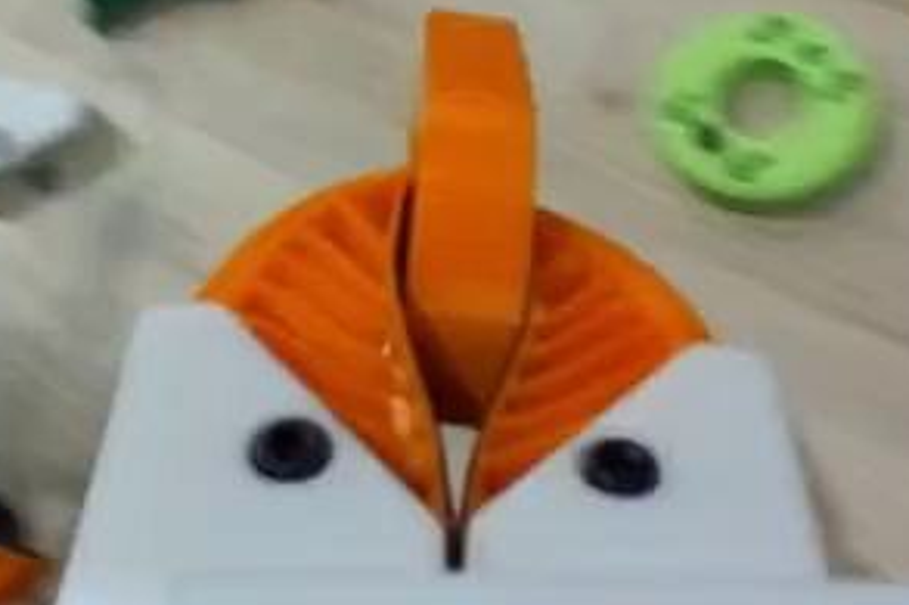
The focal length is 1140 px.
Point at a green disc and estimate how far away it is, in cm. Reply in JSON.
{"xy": [755, 172], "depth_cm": 45.1}
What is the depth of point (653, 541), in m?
0.13
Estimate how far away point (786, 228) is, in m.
0.46
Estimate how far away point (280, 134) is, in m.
0.56
